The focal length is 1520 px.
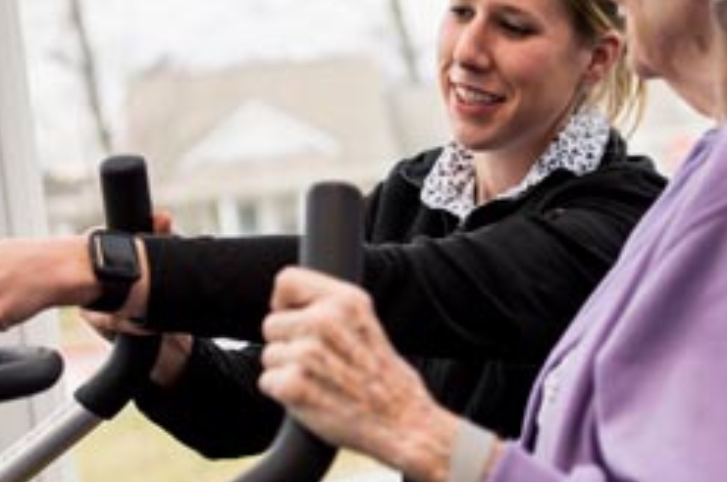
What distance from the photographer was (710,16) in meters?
1.37

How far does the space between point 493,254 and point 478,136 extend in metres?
0.29

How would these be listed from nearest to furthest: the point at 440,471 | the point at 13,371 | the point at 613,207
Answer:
the point at 440,471 < the point at 13,371 < the point at 613,207

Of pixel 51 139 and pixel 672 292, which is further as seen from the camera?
pixel 51 139

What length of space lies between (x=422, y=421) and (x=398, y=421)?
0.02m

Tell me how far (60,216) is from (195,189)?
237 millimetres

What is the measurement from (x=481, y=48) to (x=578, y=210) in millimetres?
269

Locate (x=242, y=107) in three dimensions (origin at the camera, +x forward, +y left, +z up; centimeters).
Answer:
(268, 21, 24)

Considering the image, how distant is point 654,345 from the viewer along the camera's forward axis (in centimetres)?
119

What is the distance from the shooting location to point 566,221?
1761mm

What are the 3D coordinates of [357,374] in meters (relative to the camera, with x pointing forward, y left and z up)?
(1.12, 0.00, -0.10)

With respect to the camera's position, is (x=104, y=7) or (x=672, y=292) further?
(x=104, y=7)

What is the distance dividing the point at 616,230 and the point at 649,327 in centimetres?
59

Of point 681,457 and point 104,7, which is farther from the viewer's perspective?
point 104,7

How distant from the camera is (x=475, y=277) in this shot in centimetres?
167

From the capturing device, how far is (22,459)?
1557mm

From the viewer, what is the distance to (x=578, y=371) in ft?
4.20

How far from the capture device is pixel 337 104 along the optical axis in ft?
8.99

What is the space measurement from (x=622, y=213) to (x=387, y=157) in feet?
3.29

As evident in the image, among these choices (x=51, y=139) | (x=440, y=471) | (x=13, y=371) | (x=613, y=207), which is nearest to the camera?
(x=440, y=471)

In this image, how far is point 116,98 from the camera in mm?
2599

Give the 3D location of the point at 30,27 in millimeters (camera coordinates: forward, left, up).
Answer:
(2558, 552, 356)

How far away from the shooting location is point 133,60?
2.61m
